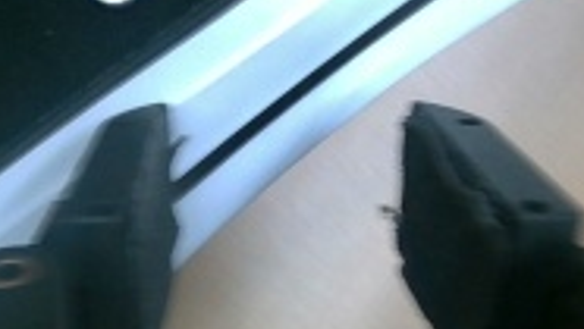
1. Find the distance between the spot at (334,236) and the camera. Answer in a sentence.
From the viewpoint of this photo, the spot at (334,236) is 18.5 cm away.
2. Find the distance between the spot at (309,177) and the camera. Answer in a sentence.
From the viewpoint of this photo, the spot at (309,177) is 18.4 cm away.
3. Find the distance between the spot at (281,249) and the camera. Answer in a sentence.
From the viewpoint of this photo, the spot at (281,249) is 18.1 cm away.
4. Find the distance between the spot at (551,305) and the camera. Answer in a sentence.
From the viewpoint of this photo, the spot at (551,305) is 8.3 cm away.
